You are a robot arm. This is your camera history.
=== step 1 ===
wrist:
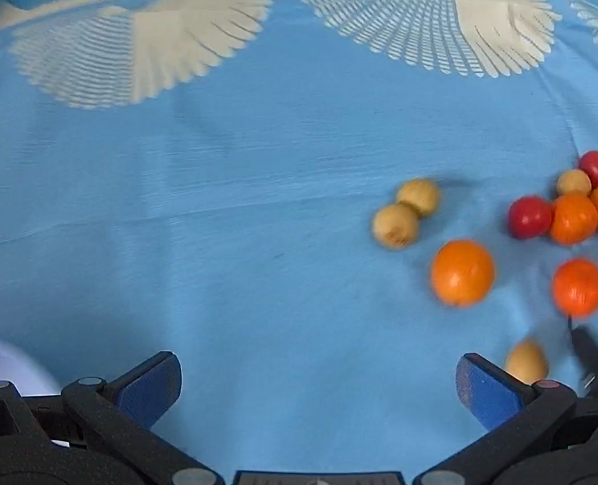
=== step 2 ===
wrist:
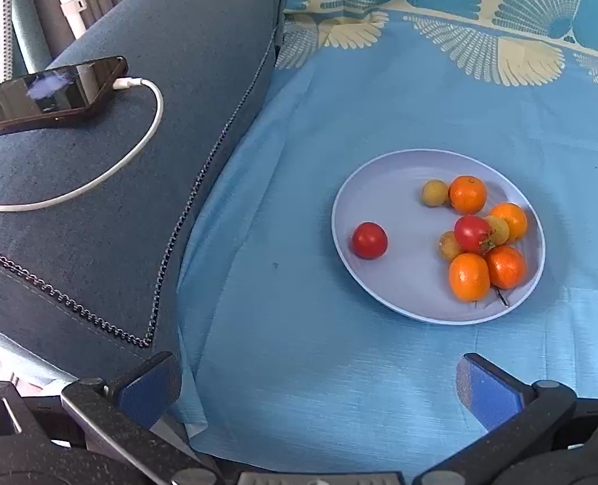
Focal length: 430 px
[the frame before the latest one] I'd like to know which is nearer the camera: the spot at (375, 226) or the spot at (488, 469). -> The spot at (488, 469) is nearer.
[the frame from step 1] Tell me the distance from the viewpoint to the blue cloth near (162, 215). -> 26.0 cm, roughly.
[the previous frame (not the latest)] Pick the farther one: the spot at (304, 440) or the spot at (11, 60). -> I'd go with the spot at (11, 60).
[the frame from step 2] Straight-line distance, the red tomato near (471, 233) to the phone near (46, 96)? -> I'd say 35.6 cm.
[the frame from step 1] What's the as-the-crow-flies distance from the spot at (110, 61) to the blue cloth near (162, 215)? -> ~16.1 cm
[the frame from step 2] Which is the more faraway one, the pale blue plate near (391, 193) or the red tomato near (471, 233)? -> The pale blue plate lies farther out.
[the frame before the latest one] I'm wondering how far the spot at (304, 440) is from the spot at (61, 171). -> Just about 24.7 cm.
